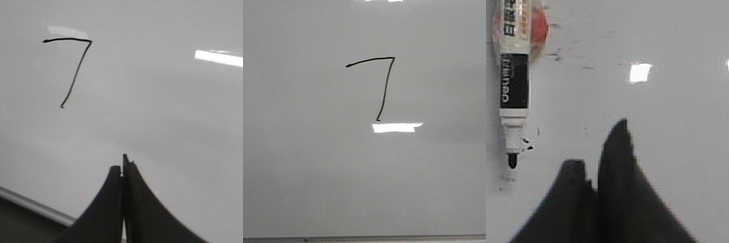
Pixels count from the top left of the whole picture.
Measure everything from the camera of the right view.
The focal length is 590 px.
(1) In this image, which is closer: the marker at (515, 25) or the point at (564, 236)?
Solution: The point at (564, 236).
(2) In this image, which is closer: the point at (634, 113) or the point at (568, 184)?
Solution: The point at (568, 184).
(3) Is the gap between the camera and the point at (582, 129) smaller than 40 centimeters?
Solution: Yes.
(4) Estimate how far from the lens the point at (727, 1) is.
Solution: 32.5 centimeters.
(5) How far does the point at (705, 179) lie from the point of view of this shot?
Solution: 31.4 centimeters.
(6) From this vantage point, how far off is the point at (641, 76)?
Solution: 32.1 centimeters.
